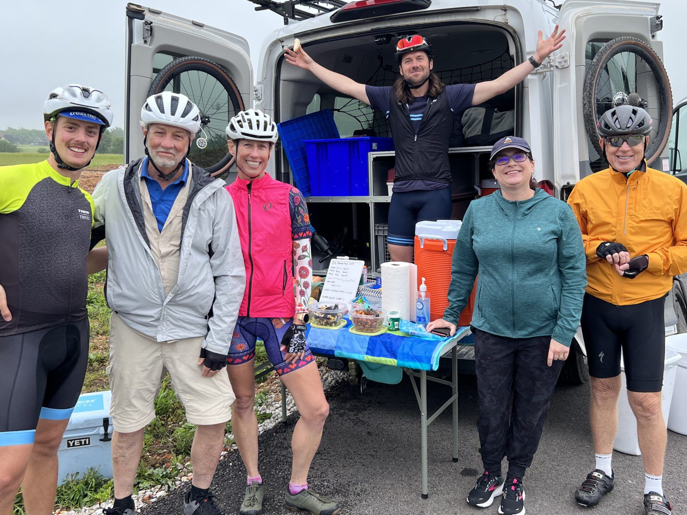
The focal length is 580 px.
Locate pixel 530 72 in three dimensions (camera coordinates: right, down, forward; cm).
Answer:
(111, -110, 342)

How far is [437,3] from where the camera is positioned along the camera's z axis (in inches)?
147

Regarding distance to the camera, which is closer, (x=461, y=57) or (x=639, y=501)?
(x=639, y=501)

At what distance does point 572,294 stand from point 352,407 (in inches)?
83.7

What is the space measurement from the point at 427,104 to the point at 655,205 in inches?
62.1

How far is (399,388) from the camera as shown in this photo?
4.79 meters

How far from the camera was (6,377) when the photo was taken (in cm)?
220

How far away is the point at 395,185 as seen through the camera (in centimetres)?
397

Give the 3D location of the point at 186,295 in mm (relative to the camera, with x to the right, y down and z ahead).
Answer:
(-687, 164, 2561)

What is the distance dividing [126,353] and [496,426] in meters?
1.83

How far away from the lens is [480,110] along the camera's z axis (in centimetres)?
567

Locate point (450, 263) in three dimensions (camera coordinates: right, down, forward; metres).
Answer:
(0.62, 0.03, 3.38)

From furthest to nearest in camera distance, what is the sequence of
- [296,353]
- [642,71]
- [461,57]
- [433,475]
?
[461,57]
[642,71]
[433,475]
[296,353]

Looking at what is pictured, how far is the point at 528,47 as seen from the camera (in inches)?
135

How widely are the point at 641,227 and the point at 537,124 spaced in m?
0.96

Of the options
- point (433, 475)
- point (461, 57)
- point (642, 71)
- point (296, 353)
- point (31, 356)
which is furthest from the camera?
point (461, 57)

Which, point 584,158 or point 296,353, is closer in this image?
point 296,353

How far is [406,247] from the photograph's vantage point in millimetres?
3961

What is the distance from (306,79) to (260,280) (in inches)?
102

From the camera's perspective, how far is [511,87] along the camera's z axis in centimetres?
360

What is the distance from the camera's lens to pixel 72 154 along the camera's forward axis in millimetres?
2343

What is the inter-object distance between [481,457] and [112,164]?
37.7m
